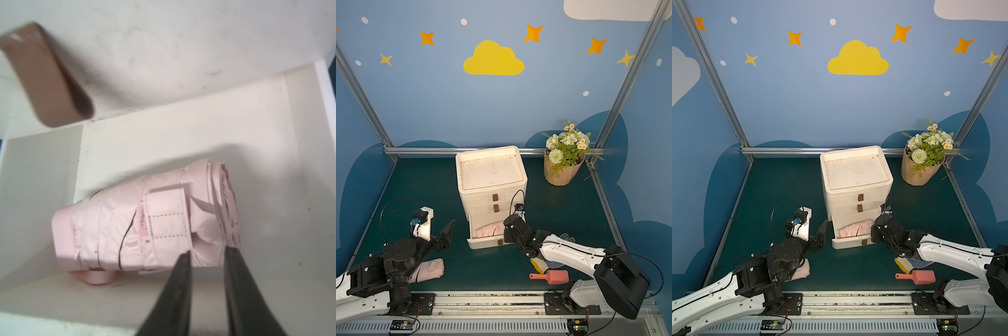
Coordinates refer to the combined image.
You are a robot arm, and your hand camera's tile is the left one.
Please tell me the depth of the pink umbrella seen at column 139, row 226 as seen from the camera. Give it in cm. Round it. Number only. 13
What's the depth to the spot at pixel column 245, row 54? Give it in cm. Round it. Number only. 9
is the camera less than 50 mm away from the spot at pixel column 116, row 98 Nope
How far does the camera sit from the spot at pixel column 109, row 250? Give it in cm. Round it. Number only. 14
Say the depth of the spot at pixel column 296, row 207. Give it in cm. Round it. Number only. 14
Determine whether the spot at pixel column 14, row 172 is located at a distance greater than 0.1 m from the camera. Yep
